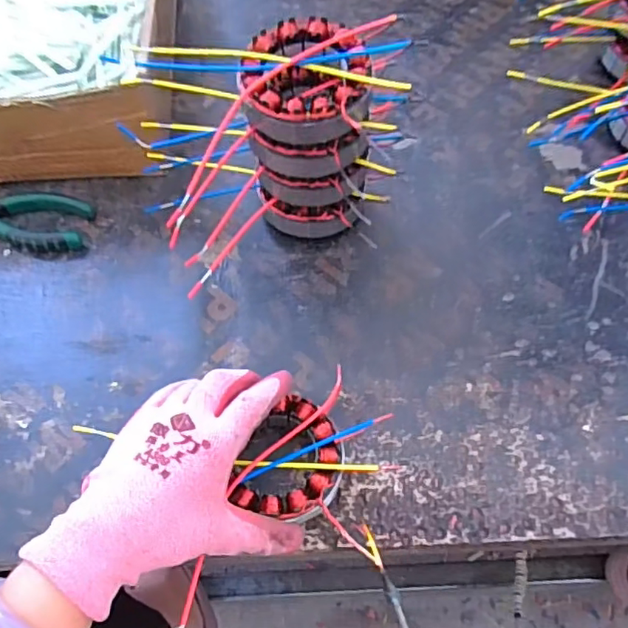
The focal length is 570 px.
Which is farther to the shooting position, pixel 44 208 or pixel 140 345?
pixel 44 208

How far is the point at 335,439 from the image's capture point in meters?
0.359

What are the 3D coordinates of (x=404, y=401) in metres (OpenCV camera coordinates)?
(0.064, 0.067, 0.408)

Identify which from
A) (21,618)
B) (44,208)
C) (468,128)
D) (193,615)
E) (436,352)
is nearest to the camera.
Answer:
(21,618)

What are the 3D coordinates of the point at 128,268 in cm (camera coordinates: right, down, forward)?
(-15.2, -3.1, 47.2)

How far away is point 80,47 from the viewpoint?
480 millimetres

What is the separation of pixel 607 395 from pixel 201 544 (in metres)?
0.299

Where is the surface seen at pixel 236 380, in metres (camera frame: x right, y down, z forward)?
(-0.049, 0.045, 0.348)

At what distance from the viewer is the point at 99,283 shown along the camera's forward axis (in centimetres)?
46.3

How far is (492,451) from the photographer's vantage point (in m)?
0.385

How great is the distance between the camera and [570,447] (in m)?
0.386

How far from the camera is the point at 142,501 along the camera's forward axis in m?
0.275

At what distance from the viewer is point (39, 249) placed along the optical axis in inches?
18.57

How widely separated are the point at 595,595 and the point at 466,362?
632mm

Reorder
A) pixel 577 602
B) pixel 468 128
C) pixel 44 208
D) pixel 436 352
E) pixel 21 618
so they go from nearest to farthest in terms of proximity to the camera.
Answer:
pixel 21 618 → pixel 436 352 → pixel 44 208 → pixel 468 128 → pixel 577 602

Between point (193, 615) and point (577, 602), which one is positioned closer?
point (193, 615)

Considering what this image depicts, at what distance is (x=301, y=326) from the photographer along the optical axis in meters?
0.443

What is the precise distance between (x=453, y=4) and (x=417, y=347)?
0.411 metres

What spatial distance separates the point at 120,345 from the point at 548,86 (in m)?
0.441

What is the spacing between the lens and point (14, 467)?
1.236 ft

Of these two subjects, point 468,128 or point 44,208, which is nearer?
point 44,208

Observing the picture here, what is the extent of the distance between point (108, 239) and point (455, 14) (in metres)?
0.425

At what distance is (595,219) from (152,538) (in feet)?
1.367
